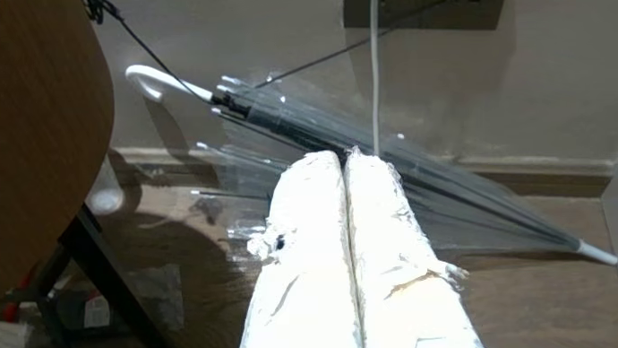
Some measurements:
The camera sees point (255,93) at a depth of 30.5 inches.
The camera sees point (313,60) at a depth of 29.4 inches.
The camera sees point (547,252) at a depth of 33.8 inches.
